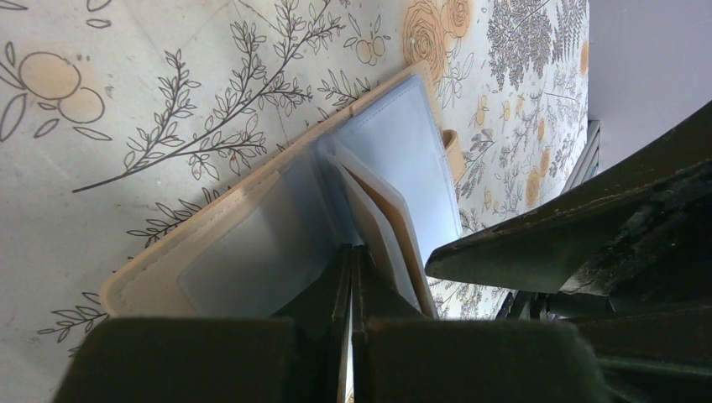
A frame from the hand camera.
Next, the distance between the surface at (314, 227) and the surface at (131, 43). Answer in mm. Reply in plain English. The direct distance between the surface at (314, 227) and the surface at (131, 43) works out to 79 millimetres.
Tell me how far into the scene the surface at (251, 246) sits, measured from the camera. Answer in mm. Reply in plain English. The distance between the camera and the surface at (251, 246) comes out to 117 millimetres.
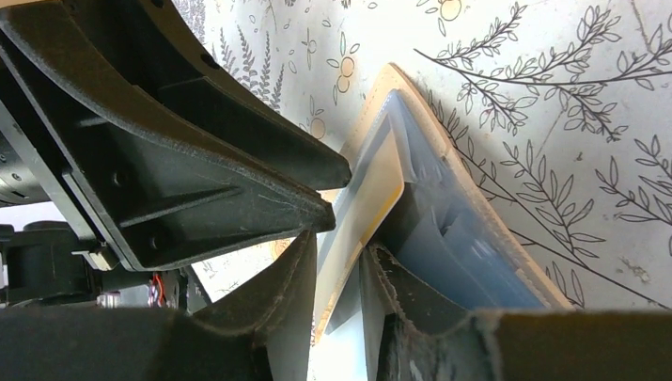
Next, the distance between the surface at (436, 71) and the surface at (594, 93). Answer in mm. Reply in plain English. The direct distance between the surface at (436, 71) and the surface at (594, 93) works out to 54 millimetres.
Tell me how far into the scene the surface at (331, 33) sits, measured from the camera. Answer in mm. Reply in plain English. The distance between the camera and the surface at (331, 33) comes out to 193 millimetres.
